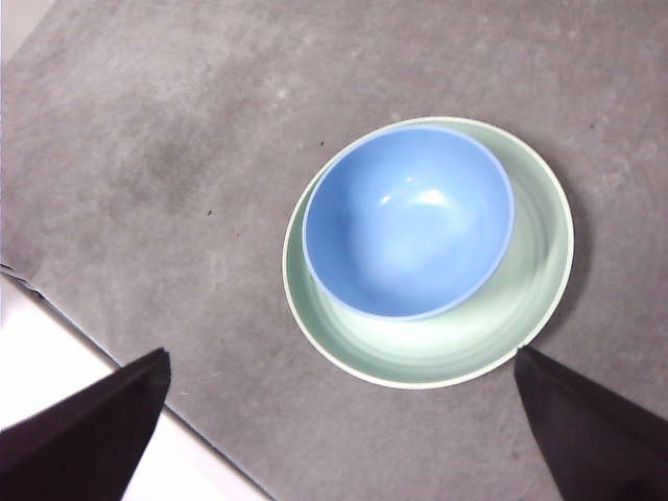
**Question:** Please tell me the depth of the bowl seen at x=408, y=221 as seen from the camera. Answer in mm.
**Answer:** About 353 millimeters.

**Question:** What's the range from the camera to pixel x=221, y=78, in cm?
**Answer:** About 49 centimeters.

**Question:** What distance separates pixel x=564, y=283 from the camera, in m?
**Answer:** About 0.28 meters.

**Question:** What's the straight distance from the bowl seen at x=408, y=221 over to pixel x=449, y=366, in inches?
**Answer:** About 4 inches.

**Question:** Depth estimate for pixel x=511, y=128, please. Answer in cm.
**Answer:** About 36 centimeters.

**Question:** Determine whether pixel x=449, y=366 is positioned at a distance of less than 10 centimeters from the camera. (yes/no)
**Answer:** No.

